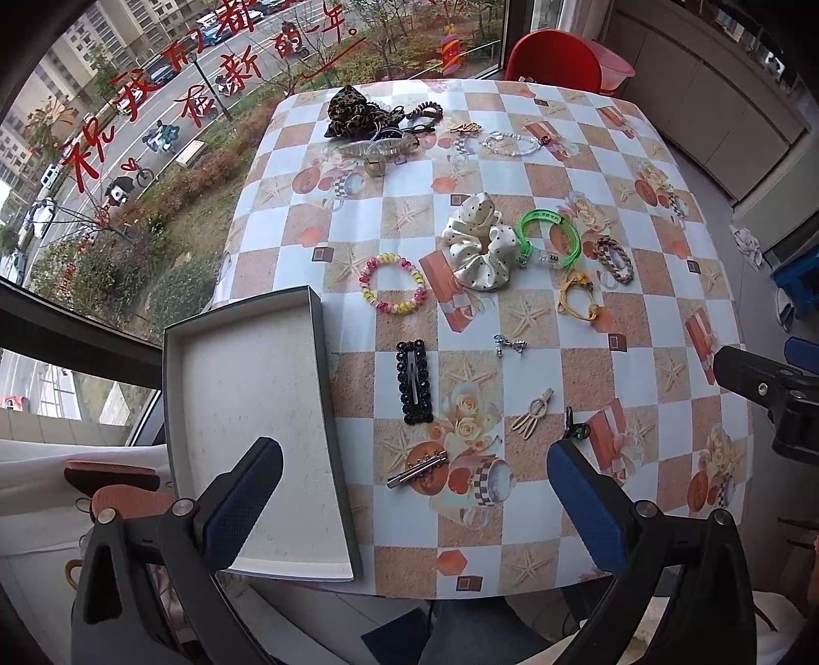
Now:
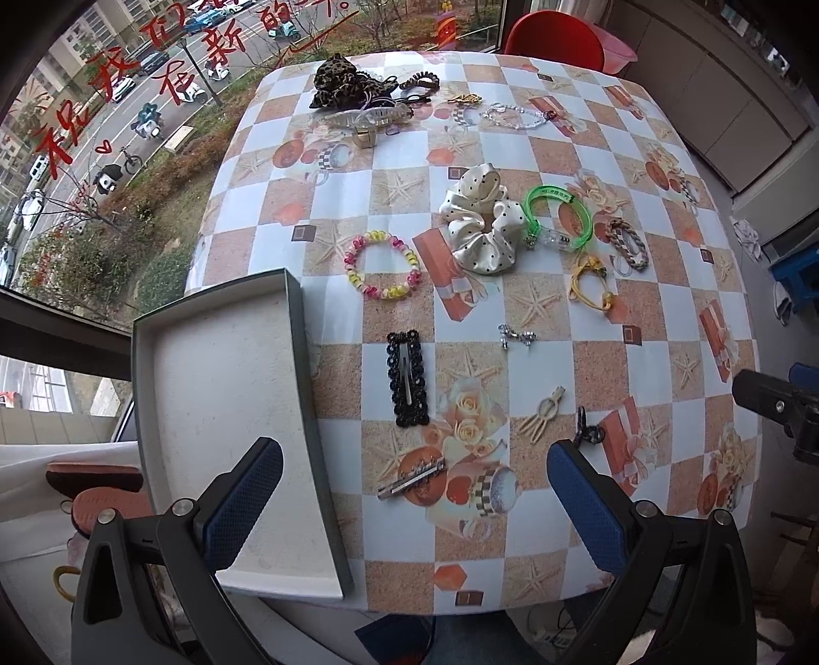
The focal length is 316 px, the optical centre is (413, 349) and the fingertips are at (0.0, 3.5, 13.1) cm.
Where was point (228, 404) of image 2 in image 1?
[253, 405]
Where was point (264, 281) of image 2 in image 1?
[290, 296]
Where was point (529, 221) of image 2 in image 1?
[521, 243]
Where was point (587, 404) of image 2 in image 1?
[575, 405]
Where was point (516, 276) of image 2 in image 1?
[510, 292]
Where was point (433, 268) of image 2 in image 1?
[436, 286]
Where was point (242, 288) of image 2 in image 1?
[269, 302]
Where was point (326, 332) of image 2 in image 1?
[343, 342]
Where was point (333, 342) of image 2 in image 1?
[349, 351]
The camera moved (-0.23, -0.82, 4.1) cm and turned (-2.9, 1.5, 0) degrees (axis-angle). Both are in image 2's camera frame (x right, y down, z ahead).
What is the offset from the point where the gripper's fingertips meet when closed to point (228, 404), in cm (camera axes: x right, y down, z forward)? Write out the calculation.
Match in image 1: (253, 405)
Lens distortion: too large to triangulate
Depth ~ 26.2 cm
Right of the camera ~ -17.7 cm
Down from the camera ~ 5.2 cm
Offset = (right, down, depth) - fingertips = (-17.7, 5.2, 26.2) - (0.0, 3.5, 13.1) = (-17.7, 1.7, 13.1) cm
Between the fingers? no
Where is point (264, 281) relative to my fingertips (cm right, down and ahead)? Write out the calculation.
Match in image 1: (290, 296)
Lens distortion: too large to triangulate
Depth ~ 25.7 cm
Right of the camera ~ -13.3 cm
Down from the camera ~ -6.1 cm
Offset = (right, down, depth) - fingertips = (-13.3, -6.1, 25.7) - (0.0, 3.5, 13.1) = (-13.3, -9.6, 12.6) cm
Between the fingers? no
